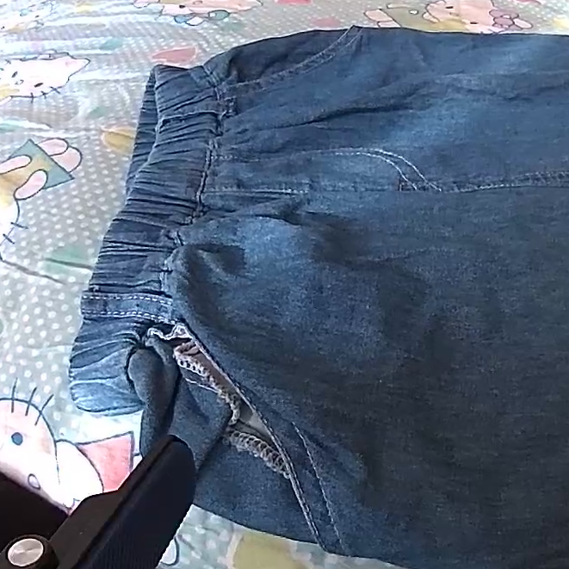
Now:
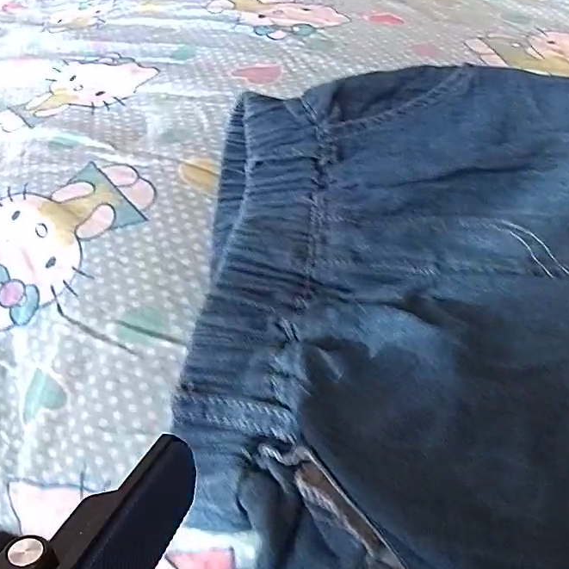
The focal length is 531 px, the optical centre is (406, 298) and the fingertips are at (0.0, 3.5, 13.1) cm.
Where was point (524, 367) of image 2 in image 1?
[382, 259]
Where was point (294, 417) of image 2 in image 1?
[175, 303]
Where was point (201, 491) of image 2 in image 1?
[98, 371]
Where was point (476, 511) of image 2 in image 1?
[329, 375]
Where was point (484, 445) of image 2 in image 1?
[337, 319]
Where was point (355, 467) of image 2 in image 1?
[220, 337]
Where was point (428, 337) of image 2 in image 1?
[292, 235]
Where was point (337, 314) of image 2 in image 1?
[217, 224]
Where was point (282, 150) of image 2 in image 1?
[186, 109]
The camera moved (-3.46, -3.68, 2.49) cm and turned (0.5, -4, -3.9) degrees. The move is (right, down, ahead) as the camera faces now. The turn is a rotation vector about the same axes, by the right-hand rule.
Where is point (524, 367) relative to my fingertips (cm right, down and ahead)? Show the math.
In image 1: (382, 259)
Lens distortion: small
Without the rotation = (382, 259) rotated by (-0.5, 4, 3.9) degrees = (422, 263)
Disparity in y = 263 − 367 = -104 px
Pixels from centre = 263 − 298 = -35 px
Depth = (focal length × move down − pixels from centre × move ahead) ÷ disparity = (531 × (-3.68) − (-35) × 2.49) ÷ (-104) = (-1954.08 − (-87.15)) ÷ (-104) = -1866.93 ÷ (-104) = 18.0 cm
Right of the camera = (x − centre x) × depth ÷ focal length = (524 − 406) × 18.0 ÷ 531 = 4.0 cm
Down from the camera = (y − centre y) × depth ÷ focal length = (367 − 298) × 18.0 ÷ 531 = 2.3 cm
From the fingertips = (right, down, depth) − fingertips = (4.0, 2.3, 18.0) − (0.0, 3.5, 13.1) = (4.0, -1.2, 4.9) cm
Would the fingertips close on that exact spot? no
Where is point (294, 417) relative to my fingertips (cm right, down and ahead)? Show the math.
In image 1: (175, 303)
Lens distortion: large, but it mostly cancels out here
Without the rotation = (175, 303) rotated by (-0.5, 4, 3.9) degrees = (218, 293)
Disparity in y = 293 − 417 = -124 px
Pixels from centre = 293 − 298 = -5 px
Depth = (focal length × move down − pixels from centre × move ahead) ÷ disparity = (531 × (-3.68) − (-5) × 2.49) ÷ (-124) = (-1954.08 − (-12.45)) ÷ (-124) = -1941.63 ÷ (-124) = 15.7 cm
Right of the camera ≈ -3.4 cm
Down from the camera ≈ 3.6 cm
From the fingertips = (right, down, depth) − fingertips = (-3.4, 3.6, 15.7) − (0.0, 3.5, 13.1) = (-3.4, 0.1, 2.6) cm
Would the fingertips close on that exact spot? no
